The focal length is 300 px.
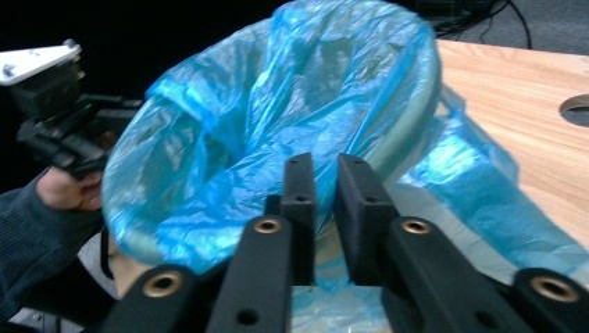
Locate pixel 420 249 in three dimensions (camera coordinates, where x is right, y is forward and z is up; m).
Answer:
(0.025, 0.060, -0.017)

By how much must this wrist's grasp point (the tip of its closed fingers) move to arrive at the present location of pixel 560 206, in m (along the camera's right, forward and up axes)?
(0.224, 0.149, -0.028)

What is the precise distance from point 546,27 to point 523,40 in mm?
115

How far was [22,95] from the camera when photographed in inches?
9.62

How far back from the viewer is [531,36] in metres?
1.292

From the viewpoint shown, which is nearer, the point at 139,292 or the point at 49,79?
the point at 139,292

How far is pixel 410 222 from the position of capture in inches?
2.77

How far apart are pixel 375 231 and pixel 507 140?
32.7cm

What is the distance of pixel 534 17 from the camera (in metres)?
1.368

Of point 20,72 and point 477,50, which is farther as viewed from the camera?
point 477,50

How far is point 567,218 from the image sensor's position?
0.254 meters

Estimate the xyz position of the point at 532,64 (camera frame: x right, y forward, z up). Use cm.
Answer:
(30.1, 37.7, 12.8)

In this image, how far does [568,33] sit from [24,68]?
1714mm

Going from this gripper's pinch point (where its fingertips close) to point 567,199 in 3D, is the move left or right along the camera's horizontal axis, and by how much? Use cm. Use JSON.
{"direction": "right", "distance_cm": 23.1}

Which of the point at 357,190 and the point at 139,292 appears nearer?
the point at 139,292

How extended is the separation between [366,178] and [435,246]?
3.0 centimetres

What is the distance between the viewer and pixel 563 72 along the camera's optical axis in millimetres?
351

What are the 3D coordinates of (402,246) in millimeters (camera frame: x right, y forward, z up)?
(22, 62, -17)

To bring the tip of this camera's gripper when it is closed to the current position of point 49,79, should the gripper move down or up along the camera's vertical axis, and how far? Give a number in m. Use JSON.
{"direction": "up", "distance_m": 0.081}

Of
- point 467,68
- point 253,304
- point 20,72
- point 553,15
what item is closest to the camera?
point 253,304

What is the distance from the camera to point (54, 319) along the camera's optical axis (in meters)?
1.298

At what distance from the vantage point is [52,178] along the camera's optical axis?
11.37 inches

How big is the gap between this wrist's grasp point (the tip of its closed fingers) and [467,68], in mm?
409

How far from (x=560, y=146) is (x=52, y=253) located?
563mm

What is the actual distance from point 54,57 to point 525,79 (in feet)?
1.638

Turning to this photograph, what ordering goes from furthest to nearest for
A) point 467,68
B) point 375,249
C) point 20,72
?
1. point 467,68
2. point 20,72
3. point 375,249

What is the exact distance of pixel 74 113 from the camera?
28.1 centimetres
